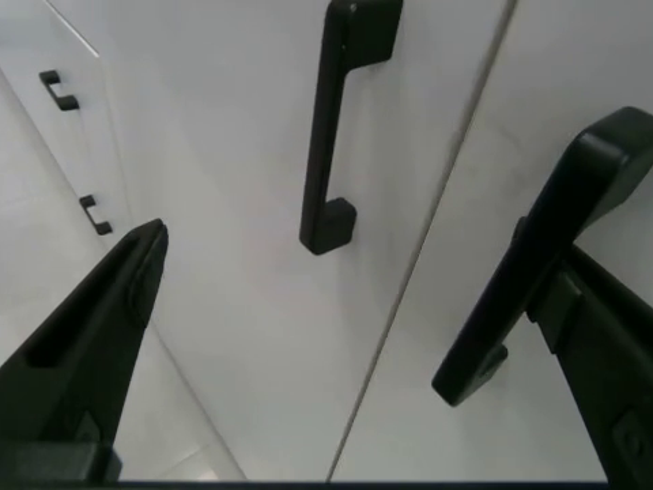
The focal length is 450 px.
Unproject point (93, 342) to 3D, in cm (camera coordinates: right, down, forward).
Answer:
(-4.3, 1.8, 7.9)

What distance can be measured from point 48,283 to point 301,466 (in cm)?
75.8

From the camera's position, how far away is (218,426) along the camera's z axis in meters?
0.553

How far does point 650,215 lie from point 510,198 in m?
0.031

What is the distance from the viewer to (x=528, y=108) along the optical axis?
0.347 ft

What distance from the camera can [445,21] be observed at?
0.112 metres

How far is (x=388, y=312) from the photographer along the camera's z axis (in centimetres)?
17.6

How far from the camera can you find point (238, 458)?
0.517 meters

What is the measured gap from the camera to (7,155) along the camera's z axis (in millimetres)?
1091

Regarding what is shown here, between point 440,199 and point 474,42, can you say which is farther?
point 440,199

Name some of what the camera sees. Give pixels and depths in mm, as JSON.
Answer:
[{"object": "black door handle", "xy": [328, 123], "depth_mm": 141}]

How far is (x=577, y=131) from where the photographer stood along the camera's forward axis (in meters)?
0.100

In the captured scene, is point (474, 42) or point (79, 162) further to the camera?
point (79, 162)

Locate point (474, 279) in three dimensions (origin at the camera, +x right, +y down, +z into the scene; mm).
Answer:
(44, 11, 137)

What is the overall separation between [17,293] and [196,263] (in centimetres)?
68.6

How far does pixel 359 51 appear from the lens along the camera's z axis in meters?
0.126

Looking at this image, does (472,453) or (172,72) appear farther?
(172,72)

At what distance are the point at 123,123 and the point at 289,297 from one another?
0.282 meters
